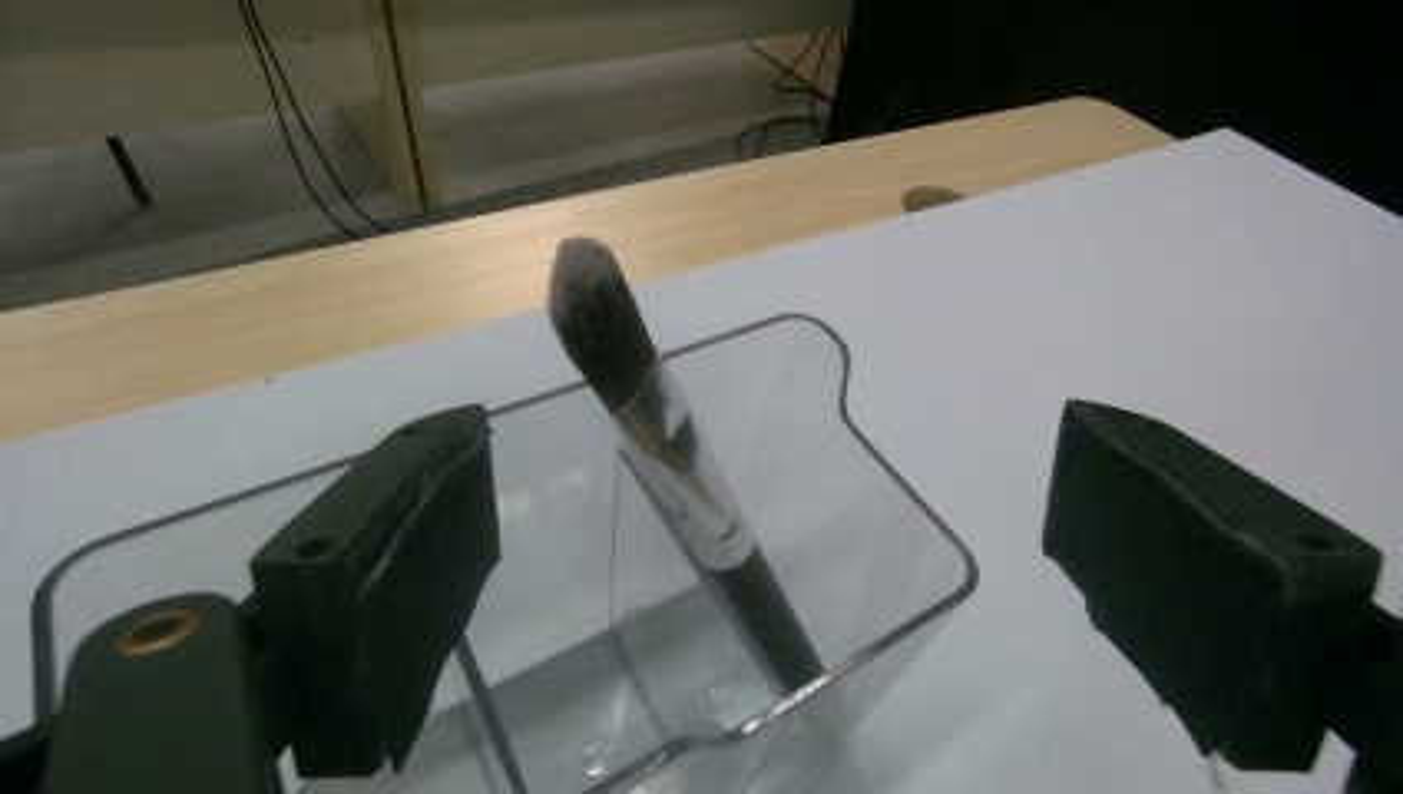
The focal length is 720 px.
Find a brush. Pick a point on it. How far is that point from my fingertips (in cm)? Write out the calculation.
Where the fingertips would meet: at (763, 445), depth ≈ 11.4 cm
Brush: at (597, 319), depth ≈ 10.7 cm
Forward = object depth - fingertip depth = 10.7 - 11.4 = -0.7 cm
Right of the fingertips ≈ -2.5 cm
Down from the fingertips ≈ -1.9 cm
Distance = √(forward² + right² + down²) = √((-0.7)² + (-2.5)² + (-1.9)²) = 3.2 cm
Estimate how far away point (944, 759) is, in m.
0.187
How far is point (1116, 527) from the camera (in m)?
0.077
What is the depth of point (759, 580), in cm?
14.1
